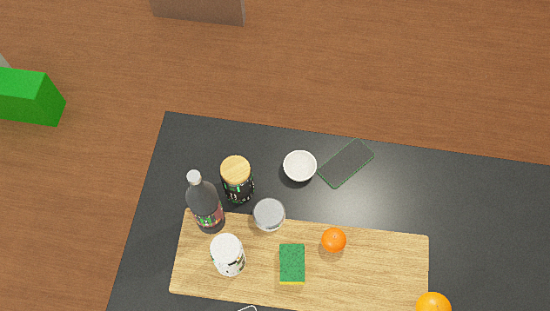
- the spot at 422,149 depth (from camera) (feet): 5.1
- the phone @ 345,162 to the bowl @ 299,165 dist (feet): 0.4
- depth of the spot at 370,13 (feet): 9.3
- camera range to the spot at 261,120 (feet): 8.5
- range to the phone @ 345,162 (feet): 5.0
